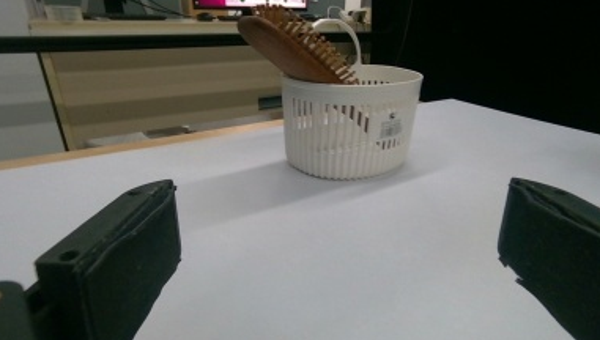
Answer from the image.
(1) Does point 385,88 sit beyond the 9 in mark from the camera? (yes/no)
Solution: yes
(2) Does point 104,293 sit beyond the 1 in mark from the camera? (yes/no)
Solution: yes
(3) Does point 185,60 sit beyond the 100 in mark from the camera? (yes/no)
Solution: no
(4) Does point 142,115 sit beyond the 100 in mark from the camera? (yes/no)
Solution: no
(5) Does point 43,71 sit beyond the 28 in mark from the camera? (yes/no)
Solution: yes
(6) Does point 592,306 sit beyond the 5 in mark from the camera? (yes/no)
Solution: no
